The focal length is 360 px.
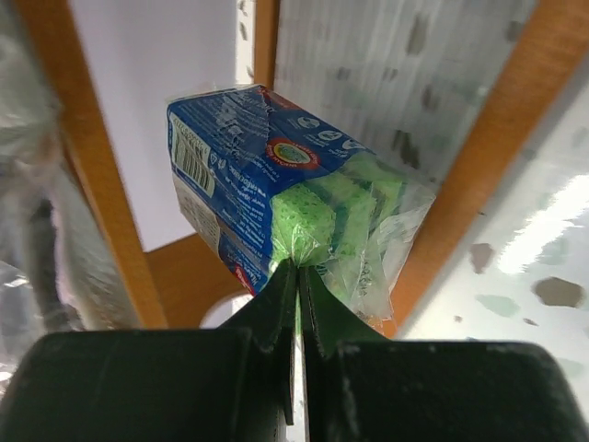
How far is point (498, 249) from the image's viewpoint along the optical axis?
183 mm

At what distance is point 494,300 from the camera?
0.642 feet

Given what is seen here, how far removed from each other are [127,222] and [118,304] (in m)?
0.048

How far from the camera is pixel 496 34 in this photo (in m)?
0.145

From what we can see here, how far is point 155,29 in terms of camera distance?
0.311m

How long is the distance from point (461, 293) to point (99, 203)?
0.195 m

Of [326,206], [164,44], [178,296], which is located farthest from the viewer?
[164,44]

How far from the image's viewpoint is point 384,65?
0.639 ft

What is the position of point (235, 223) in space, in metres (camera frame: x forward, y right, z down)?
(0.158, -0.029, -0.001)

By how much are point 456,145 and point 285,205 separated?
0.329ft

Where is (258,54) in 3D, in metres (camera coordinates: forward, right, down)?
(0.263, -0.032, -0.126)

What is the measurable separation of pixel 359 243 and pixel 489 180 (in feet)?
0.196

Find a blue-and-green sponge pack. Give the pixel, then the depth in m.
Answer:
[285, 198], 0.134 m

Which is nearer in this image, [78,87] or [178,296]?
[78,87]

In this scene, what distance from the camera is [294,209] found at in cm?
13.0

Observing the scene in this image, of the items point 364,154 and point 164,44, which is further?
point 164,44

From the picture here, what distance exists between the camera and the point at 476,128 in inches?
5.59

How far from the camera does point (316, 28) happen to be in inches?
8.69
